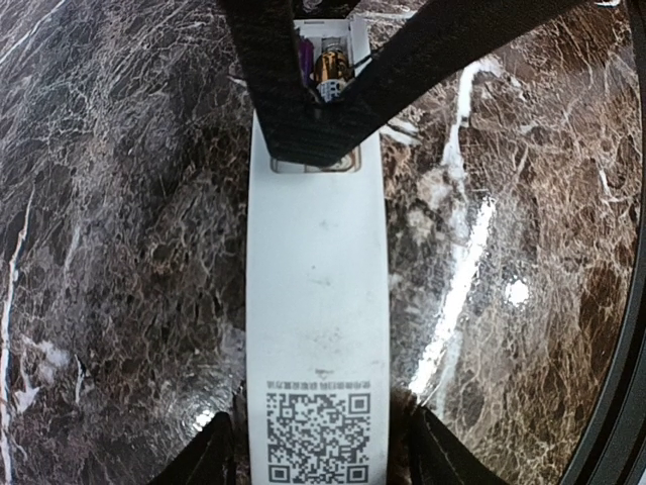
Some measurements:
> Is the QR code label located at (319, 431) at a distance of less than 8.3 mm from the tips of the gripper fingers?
No.
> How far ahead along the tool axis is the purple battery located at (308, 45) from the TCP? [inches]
To be level with the purple battery located at (308, 45), the gripper must still advance 2.0 in.
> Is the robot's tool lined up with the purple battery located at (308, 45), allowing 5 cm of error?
No.
